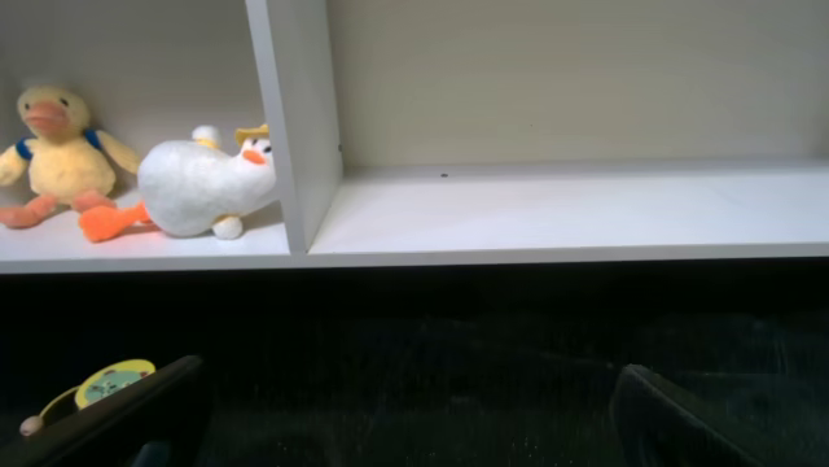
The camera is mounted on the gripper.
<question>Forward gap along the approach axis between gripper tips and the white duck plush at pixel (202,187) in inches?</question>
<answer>9</answer>
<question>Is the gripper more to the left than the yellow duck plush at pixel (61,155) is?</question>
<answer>no</answer>
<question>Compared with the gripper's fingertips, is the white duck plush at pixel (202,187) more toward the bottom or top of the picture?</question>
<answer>top</answer>
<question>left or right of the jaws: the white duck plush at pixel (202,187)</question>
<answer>left</answer>
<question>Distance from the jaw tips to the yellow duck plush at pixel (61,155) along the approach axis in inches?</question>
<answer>11</answer>
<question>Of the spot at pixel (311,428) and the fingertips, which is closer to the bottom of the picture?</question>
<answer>the spot at pixel (311,428)</answer>
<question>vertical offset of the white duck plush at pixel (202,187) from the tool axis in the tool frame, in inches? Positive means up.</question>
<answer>-2</answer>
